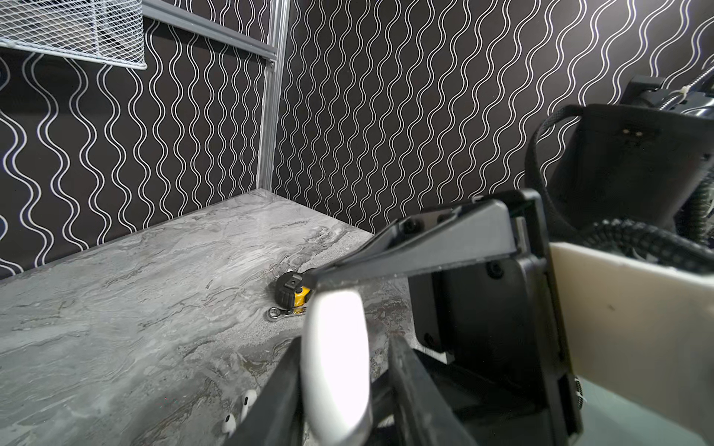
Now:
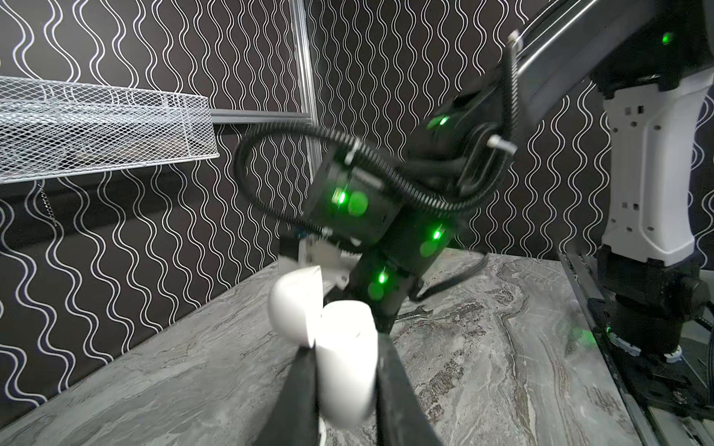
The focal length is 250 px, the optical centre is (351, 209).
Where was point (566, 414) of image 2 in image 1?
hidden
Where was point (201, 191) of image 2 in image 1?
[109, 103]
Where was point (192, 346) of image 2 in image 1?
[69, 305]
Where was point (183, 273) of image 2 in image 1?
[65, 204]
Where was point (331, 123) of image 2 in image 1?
[299, 71]
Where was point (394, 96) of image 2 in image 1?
[376, 69]
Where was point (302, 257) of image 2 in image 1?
moved
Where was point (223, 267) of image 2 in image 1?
[128, 206]
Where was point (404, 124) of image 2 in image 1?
[377, 104]
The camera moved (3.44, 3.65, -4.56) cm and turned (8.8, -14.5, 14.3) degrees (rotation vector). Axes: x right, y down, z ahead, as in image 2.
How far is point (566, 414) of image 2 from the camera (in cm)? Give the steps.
In image 1: hidden, so can't triangulate
Depth ≈ 29.0 cm
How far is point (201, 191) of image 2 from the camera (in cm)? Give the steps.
In image 1: (109, 103)
Lens distortion: small, but non-square pixels can throw off triangulation
Depth ≈ 60.5 cm
